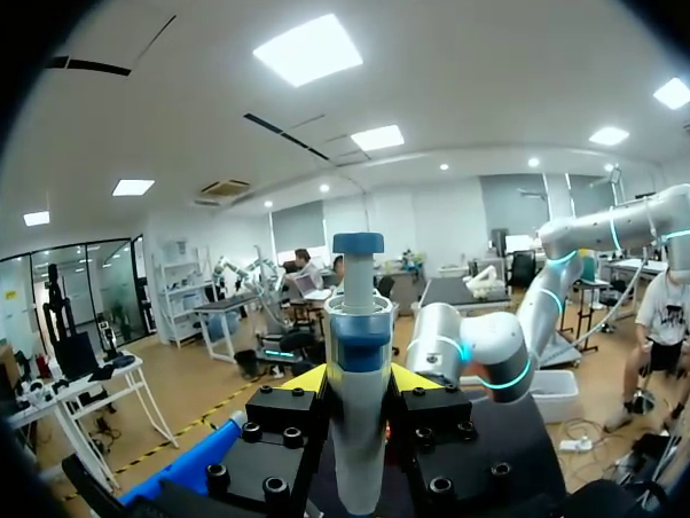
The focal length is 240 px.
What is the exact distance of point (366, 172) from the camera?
4146 millimetres

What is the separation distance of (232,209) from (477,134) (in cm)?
490.8

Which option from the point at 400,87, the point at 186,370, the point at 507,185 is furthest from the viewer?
the point at 507,185

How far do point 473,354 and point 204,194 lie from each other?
179.64 inches

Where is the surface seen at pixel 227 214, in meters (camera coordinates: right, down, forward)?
(-2.843, -1.097, 5.350)

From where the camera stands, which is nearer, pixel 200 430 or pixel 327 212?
pixel 200 430

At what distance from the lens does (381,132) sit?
2.676 m

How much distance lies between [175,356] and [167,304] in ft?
3.102

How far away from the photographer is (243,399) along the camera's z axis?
1.881 m

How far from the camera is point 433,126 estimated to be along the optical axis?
260.9cm

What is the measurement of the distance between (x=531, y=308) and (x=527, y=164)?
15.947 feet

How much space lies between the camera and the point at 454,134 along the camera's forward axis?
110.23 inches

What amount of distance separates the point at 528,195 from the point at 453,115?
1.277 metres

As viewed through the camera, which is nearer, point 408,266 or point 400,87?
point 400,87

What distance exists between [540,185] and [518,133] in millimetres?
2538

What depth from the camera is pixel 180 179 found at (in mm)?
2787

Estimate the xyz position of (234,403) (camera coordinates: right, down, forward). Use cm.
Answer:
(-104.3, 131.2, 178.4)

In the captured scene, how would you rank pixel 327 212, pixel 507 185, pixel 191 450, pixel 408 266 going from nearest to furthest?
pixel 191 450
pixel 408 266
pixel 507 185
pixel 327 212

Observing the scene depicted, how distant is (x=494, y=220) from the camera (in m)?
4.530

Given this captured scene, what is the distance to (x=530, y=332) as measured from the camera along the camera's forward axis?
345 millimetres

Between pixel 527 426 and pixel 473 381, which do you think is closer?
pixel 527 426

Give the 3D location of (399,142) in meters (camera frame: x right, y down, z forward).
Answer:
(0.725, -1.608, 3.013)

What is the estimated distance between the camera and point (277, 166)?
3441 mm
